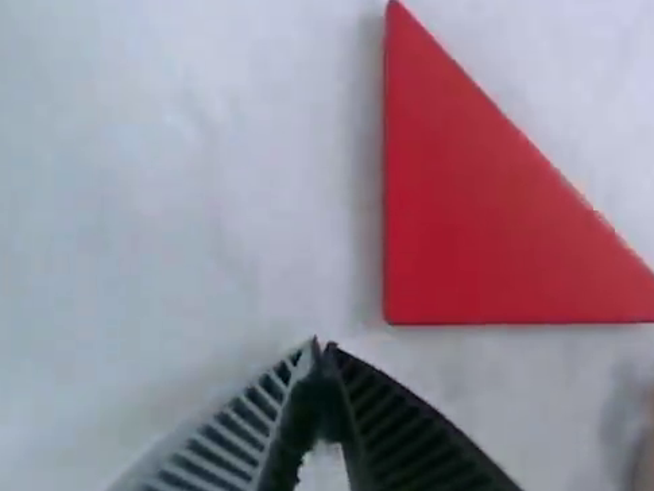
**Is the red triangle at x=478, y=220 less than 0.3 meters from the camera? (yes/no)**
Yes.

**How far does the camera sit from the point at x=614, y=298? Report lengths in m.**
0.126 meters.

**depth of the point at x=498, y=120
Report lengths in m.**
0.125 meters.

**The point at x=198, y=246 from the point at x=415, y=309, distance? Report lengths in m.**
0.047 meters.

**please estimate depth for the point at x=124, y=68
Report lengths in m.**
0.130 meters.

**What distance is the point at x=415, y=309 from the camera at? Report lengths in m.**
0.124 meters.

